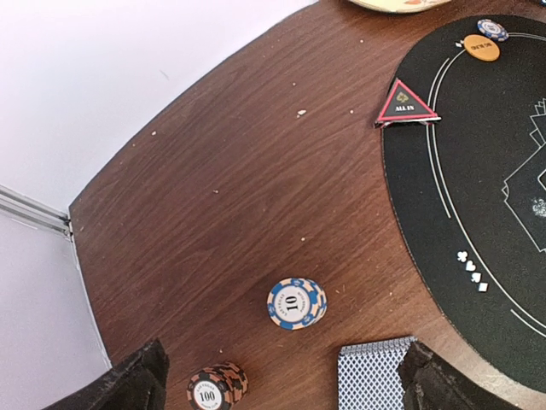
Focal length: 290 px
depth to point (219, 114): 0.343 m.
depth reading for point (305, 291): 0.214 m.
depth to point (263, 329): 0.240 m.
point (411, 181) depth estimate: 0.241 m.
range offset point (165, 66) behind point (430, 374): 0.274 m.
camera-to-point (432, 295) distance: 0.205 m.
